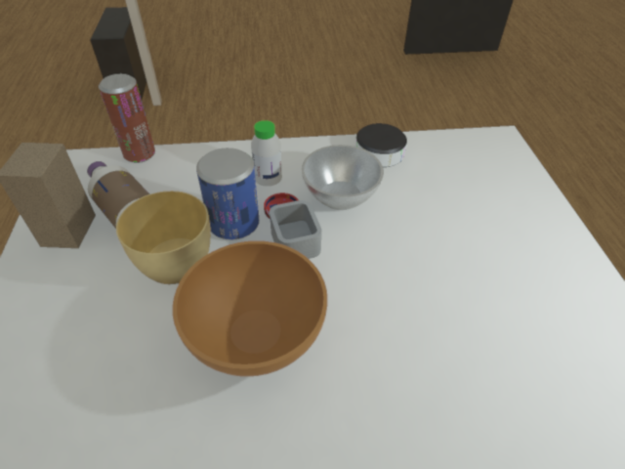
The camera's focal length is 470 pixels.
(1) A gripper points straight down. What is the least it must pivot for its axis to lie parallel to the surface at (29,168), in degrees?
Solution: 90
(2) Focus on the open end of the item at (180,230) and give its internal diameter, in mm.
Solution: 107
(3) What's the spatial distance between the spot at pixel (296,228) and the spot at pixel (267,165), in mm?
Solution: 113
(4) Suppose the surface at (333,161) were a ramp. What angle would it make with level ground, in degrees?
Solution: 63
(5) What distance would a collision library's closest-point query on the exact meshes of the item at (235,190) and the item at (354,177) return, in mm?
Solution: 72
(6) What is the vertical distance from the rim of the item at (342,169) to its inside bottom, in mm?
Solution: 49
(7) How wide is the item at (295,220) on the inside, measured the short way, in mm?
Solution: 47
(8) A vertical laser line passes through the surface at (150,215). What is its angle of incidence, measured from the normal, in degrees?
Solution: 83
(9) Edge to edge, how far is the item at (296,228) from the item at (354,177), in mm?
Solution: 18
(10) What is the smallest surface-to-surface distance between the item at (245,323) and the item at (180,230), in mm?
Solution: 22
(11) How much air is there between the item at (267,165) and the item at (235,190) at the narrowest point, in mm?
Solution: 54
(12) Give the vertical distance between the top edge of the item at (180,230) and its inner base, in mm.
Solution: 75
